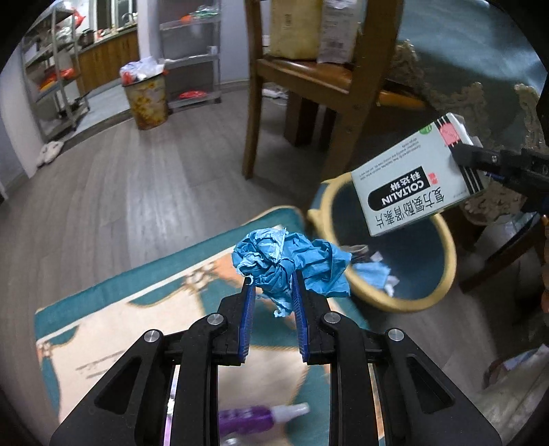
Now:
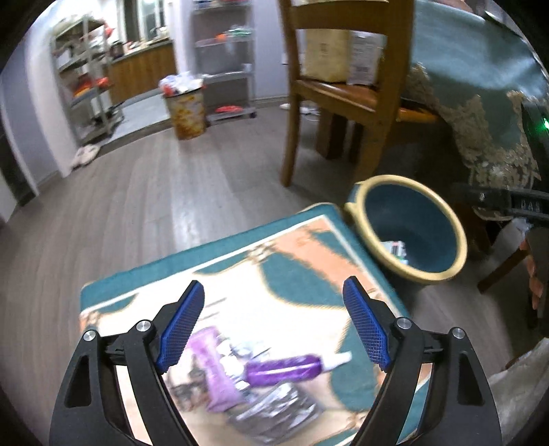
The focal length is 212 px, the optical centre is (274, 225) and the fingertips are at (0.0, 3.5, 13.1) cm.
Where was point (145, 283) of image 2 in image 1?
[84, 314]
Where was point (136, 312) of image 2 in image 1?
[77, 349]
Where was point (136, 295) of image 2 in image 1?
[77, 327]
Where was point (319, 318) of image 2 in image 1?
[269, 363]
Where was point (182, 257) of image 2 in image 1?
[118, 283]
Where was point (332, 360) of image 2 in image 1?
[285, 412]
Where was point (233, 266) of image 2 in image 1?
[168, 296]
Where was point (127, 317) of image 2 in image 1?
[72, 354]
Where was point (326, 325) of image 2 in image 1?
[278, 371]
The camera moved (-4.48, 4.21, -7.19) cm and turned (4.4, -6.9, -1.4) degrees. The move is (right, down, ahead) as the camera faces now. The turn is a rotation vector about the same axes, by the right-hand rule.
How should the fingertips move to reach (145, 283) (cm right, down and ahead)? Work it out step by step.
Same point in image 1: (84, 314)
Lens distortion: too large to triangulate
Depth ≈ 27.8 cm
Right of the camera ≈ -20.2 cm
Down from the camera ≈ 9.0 cm
Offset = (right, down, depth) − fingertips = (-20.2, 9.0, 27.8) − (0.0, 3.5, 13.1) = (-20.2, 5.5, 14.7) cm
Between the fingers? no
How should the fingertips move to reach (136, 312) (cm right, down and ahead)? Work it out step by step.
Same point in image 1: (77, 349)
Lens distortion: too large to triangulate
Depth ≈ 24.8 cm
Right of the camera ≈ -20.8 cm
Down from the camera ≈ 13.0 cm
Offset = (right, down, depth) − fingertips = (-20.8, 13.0, 24.8) − (0.0, 3.5, 13.1) = (-20.8, 9.5, 11.7) cm
Between the fingers? no
